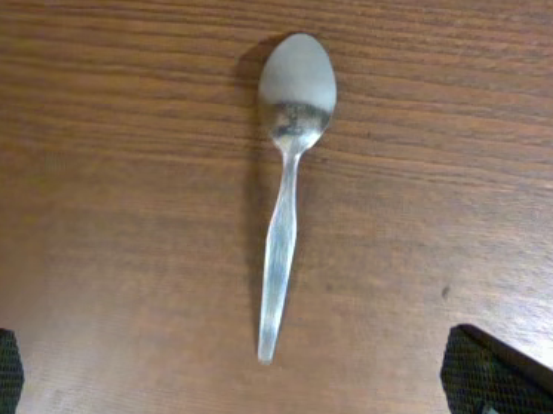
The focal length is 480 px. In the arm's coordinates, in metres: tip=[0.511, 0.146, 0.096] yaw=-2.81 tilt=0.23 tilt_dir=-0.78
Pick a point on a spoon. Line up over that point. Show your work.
Spoon: pixel (298, 82)
Spot straight below the gripper: (261, 203)
Gap right in the picture ≈ 0.012 m
Gap up in the picture ≈ 0.049 m
Picture right, in the arm's axes = (cos(yaw), sin(yaw)) = (cos(-2.81), sin(-2.81)) = (-0.946, -0.326)
Picture up, in the arm's axes = (-sin(yaw), cos(yaw)) = (0.326, -0.946)
Move = gap right × picture right + gap up × picture up = 0.012 × (-0.946, -0.326) + 0.049 × (0.326, -0.946) = (0.005, -0.050) m
Target = tip + move = (0.511, 0.146) + (0.005, -0.050) = (0.516, 0.096) m
Length of the move = √(0.005² + (-0.050)²) = 0.050 m
Lined up already (within 0.02 m)? 0.050 ≥ 0.02, so no
